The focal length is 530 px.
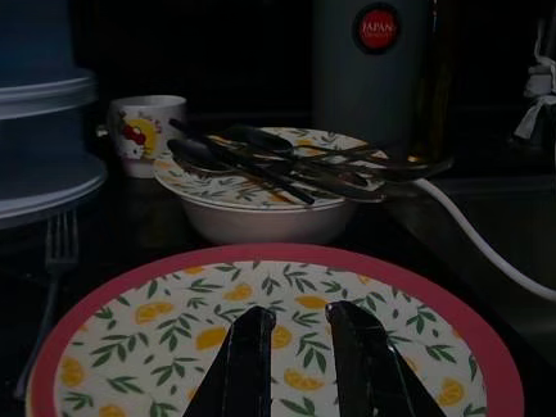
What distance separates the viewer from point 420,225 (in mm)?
589

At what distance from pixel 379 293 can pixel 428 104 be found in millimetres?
366

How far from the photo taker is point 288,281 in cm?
32.4

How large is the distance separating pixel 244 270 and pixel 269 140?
0.18 metres

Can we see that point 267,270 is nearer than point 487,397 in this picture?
No

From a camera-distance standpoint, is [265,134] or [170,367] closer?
[170,367]

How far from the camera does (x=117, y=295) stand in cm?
29.1

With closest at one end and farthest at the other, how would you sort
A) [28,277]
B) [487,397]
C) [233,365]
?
[233,365] < [487,397] < [28,277]

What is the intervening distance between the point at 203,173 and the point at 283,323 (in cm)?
18.1

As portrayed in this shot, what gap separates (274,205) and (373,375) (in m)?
0.28

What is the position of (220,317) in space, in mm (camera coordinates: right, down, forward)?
(-31, 60, 284)

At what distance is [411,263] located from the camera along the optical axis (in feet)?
1.27

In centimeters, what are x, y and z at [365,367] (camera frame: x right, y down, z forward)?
(1.4, 2.6, 8.4)

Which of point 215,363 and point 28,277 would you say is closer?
point 215,363

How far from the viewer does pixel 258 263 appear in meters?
0.34

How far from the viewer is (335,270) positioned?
330 millimetres

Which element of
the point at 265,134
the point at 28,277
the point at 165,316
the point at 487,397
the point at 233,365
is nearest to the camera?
the point at 233,365

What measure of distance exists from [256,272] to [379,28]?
306 mm

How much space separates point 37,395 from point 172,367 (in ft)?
0.19

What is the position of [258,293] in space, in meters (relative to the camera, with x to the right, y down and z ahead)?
(-0.011, 0.051, 0.312)

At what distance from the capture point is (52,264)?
14.60 inches

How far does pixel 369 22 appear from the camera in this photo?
513mm

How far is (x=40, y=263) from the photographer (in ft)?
1.23
